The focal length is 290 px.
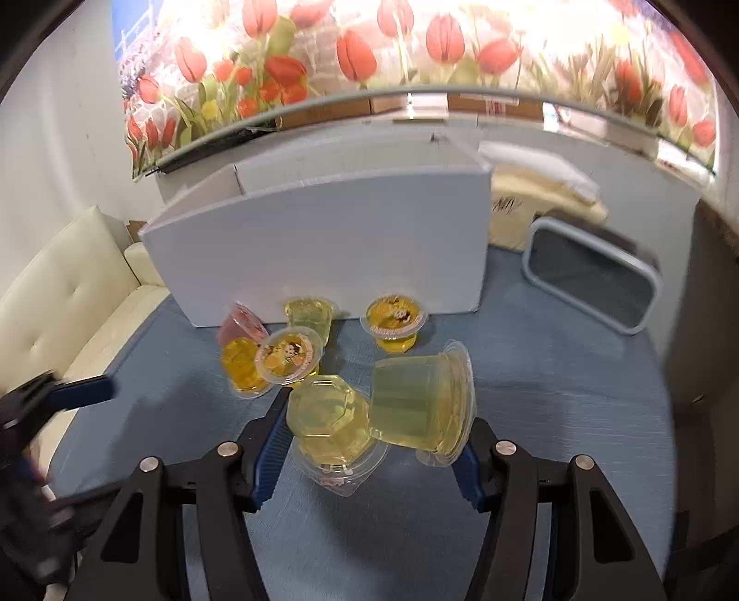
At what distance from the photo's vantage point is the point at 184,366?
22.9 centimetres

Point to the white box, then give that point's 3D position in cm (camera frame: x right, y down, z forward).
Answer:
(323, 241), at (-2.8, -5.4, 18.8)

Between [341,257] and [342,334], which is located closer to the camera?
[341,257]

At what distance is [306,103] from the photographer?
380 millimetres

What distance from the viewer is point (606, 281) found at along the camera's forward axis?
17.3cm

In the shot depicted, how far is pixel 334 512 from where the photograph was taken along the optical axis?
133 millimetres

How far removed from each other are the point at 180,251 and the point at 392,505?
0.788 ft

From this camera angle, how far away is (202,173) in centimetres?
59.7

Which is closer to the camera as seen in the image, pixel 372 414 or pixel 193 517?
pixel 372 414

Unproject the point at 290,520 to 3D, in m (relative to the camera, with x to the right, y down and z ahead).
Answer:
(-0.043, 0.116, 0.130)

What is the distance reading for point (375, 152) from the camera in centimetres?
31.2

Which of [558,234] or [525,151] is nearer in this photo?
[558,234]

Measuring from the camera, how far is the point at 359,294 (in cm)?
22.0

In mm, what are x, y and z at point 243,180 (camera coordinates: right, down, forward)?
(-174, -199, 345)

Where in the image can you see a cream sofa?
[73, 295]

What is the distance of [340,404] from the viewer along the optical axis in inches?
3.91

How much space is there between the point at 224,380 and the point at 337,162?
28.7 centimetres

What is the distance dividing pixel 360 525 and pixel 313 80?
0.571 meters

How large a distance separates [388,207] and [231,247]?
0.119 m
